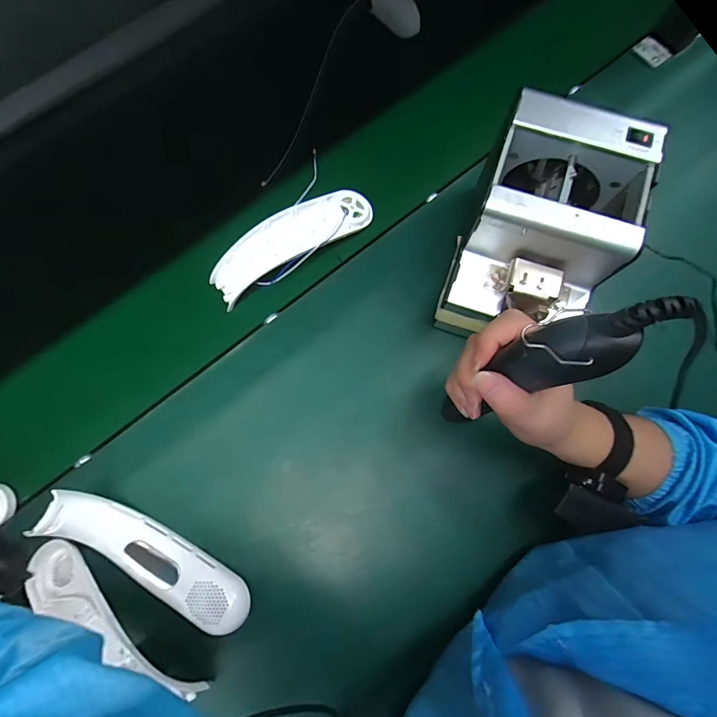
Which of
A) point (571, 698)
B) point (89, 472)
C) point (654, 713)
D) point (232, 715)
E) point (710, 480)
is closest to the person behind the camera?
point (654, 713)

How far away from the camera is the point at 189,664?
1.249ft

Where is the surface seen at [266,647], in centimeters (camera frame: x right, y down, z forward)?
(-8.7, 27.4, 38.9)

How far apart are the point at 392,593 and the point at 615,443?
0.239m

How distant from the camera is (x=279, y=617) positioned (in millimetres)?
398

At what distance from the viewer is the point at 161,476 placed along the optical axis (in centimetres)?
42.5

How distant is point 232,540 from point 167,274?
12.10 inches

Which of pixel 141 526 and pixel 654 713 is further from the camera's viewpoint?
pixel 141 526

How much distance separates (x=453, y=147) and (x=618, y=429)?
406 mm

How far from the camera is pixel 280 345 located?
0.450m

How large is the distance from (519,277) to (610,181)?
0.415 feet

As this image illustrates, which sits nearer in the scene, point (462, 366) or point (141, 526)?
point (462, 366)

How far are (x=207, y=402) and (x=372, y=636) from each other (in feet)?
0.926

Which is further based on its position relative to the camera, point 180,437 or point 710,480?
point 180,437

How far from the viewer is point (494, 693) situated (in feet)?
0.801

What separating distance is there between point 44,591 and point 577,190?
63.5 cm

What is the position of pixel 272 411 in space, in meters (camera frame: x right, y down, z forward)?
(-0.093, 0.058, 0.445)

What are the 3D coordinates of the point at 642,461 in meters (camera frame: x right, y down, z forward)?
(0.246, 0.089, 0.357)

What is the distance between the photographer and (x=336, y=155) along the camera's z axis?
2.150 ft

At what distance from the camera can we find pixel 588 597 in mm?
271

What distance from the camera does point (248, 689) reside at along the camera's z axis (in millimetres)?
376

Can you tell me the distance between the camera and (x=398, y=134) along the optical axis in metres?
0.595

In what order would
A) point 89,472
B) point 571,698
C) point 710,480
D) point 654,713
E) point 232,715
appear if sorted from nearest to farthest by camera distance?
point 654,713, point 571,698, point 710,480, point 232,715, point 89,472
